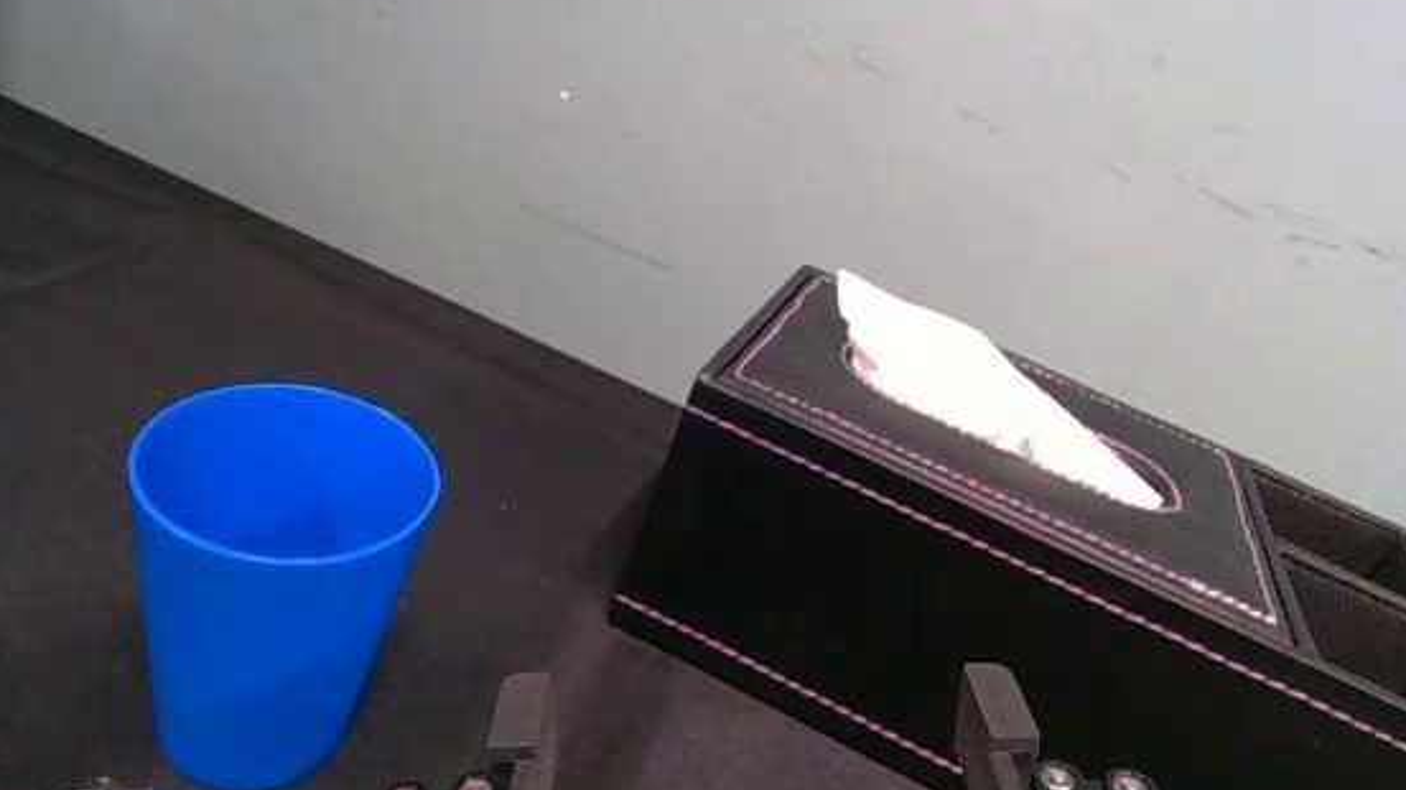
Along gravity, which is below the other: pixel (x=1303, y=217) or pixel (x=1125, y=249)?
pixel (x=1125, y=249)
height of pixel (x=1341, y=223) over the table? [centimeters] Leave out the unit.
15.0
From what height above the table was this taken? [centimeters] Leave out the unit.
22.3
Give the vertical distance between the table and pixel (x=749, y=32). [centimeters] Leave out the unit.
12.5
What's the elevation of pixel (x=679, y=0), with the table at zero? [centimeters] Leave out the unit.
12.8
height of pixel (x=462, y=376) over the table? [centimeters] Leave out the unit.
0.0
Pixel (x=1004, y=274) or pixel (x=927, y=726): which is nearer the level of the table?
pixel (x=927, y=726)
